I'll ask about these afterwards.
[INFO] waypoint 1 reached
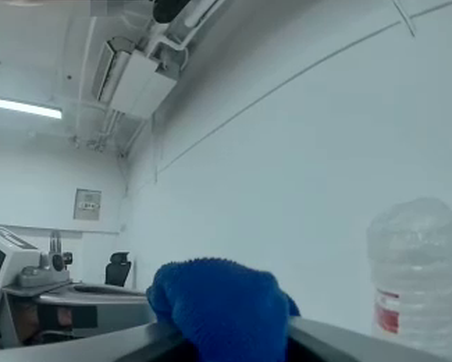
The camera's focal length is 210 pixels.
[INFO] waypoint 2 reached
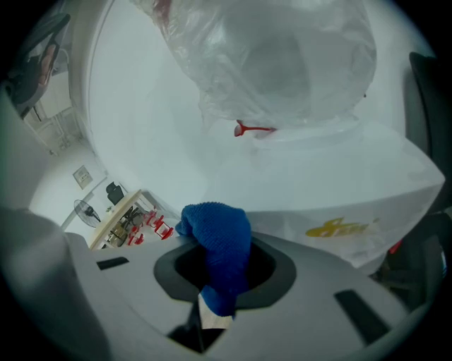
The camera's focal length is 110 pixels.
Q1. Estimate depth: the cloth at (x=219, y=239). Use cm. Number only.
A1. 6.8

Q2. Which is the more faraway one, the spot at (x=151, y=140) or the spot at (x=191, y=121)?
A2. spot at (x=151, y=140)

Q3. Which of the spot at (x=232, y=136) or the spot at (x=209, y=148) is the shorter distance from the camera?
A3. spot at (x=232, y=136)

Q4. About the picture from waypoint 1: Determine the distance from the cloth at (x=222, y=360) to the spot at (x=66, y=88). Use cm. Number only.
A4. 335.7

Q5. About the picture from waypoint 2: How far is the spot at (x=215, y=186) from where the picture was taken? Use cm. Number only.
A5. 51.6

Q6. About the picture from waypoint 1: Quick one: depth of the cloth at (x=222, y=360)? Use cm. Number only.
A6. 6.2

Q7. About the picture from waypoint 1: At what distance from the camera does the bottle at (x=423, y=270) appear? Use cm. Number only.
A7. 28.7

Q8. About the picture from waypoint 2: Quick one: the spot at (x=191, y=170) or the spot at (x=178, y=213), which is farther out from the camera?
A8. spot at (x=178, y=213)

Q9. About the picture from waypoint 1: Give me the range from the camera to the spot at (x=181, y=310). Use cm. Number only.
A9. 7.3

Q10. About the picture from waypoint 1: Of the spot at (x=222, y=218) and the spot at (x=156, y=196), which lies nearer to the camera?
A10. spot at (x=222, y=218)

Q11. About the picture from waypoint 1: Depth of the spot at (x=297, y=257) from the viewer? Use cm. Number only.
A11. 81.6

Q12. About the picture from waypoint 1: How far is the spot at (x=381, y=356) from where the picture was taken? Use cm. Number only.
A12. 4.8

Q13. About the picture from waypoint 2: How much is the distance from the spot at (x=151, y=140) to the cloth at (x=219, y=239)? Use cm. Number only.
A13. 64.8

